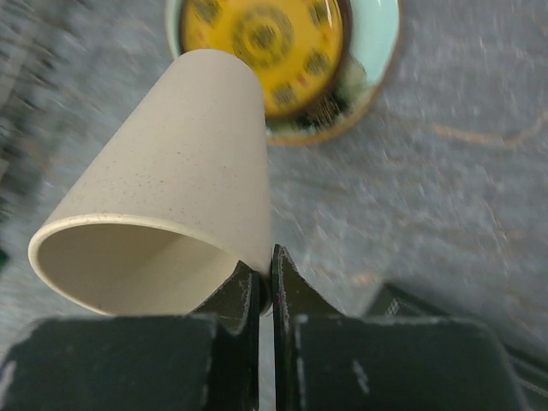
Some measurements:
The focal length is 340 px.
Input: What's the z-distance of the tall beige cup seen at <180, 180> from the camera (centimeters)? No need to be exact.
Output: ~11cm.
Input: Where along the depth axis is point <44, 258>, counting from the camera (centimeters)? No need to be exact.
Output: ~11cm.
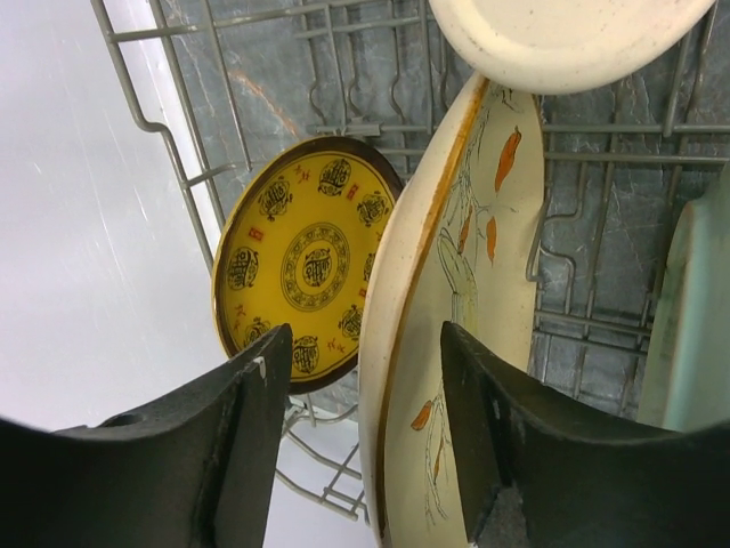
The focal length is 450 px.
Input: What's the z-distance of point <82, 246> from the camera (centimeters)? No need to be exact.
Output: ~34cm.
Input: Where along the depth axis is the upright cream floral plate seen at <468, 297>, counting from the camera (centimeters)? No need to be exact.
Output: ~21cm.
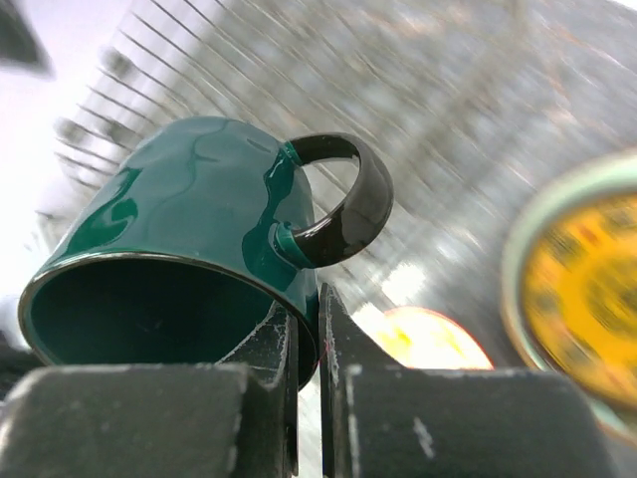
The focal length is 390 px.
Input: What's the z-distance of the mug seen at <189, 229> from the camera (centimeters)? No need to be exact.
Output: ~10cm.
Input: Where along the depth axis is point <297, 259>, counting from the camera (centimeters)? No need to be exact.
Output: ~11cm.
